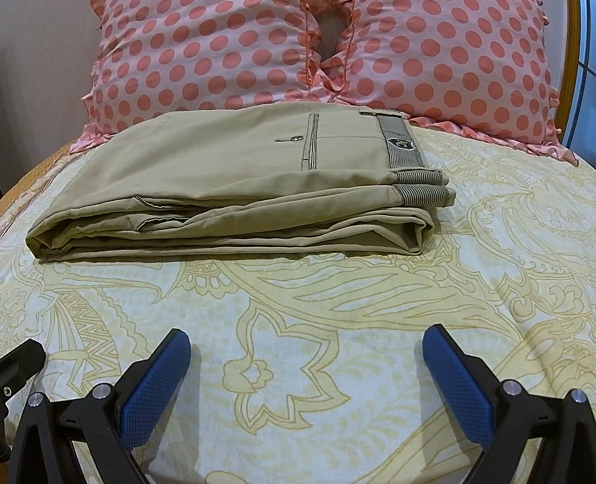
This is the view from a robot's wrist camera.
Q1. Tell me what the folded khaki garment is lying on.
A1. The folded khaki garment is lying on a bed covered with a patterned pale yellow sheet.

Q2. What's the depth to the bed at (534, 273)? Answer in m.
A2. 0.127 m

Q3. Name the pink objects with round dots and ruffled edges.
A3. Polka-dot pillows

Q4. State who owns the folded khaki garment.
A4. I can't tell from the photo who owns the folded khaki garment.

